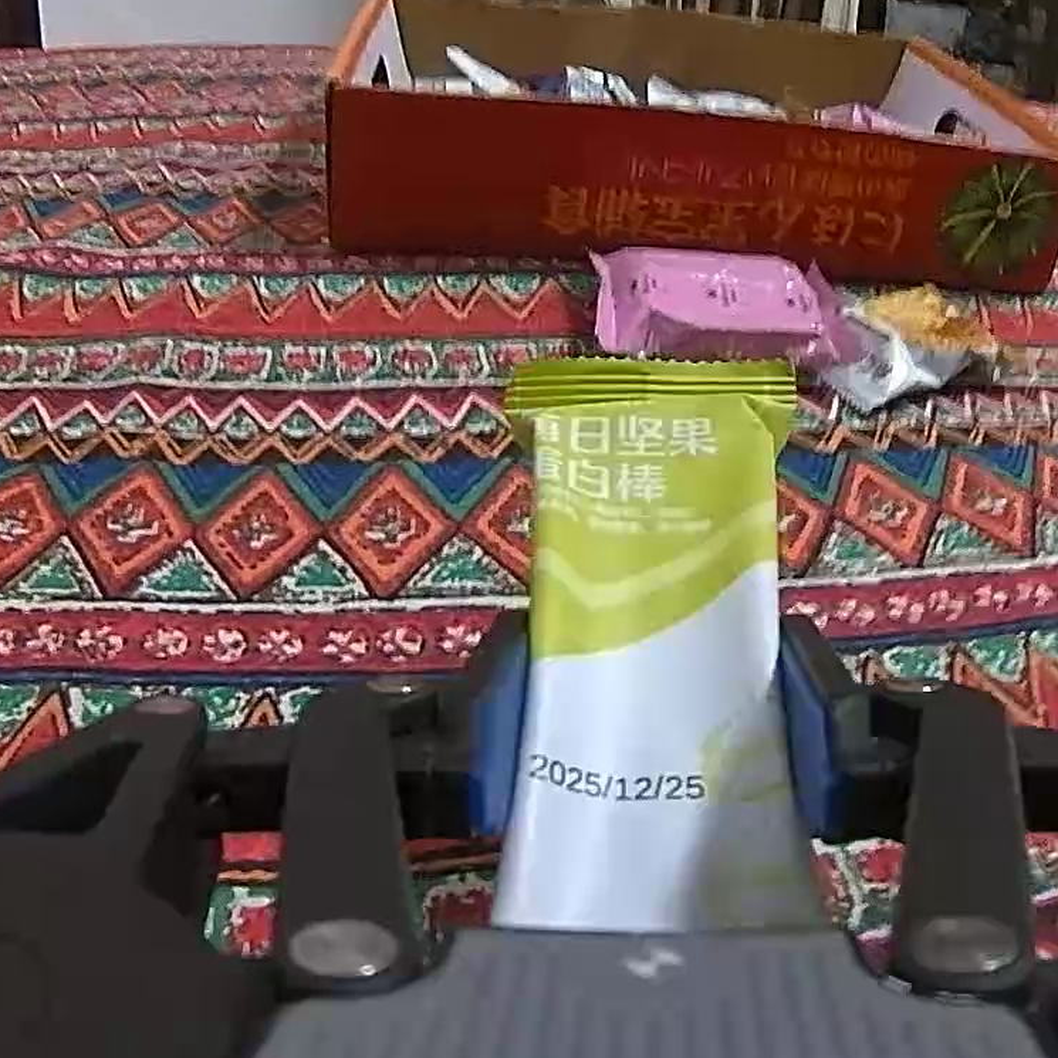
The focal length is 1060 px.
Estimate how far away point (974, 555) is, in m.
0.294
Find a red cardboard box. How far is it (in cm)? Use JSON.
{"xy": [425, 171], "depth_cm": 39.9}
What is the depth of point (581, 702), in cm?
13.2
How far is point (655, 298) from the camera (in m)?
0.366
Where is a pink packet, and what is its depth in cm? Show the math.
Position in the image: (685, 306)
Edge pixels: (598, 299), (839, 314)
Apparent span = sqrt((839 - 598)^2 + (314 - 299)^2) = 241 px
True span ≈ 8.7 cm
Distance = focal length * true span / apparent span = 1060 * 8.7 / 241 = 38.3 cm
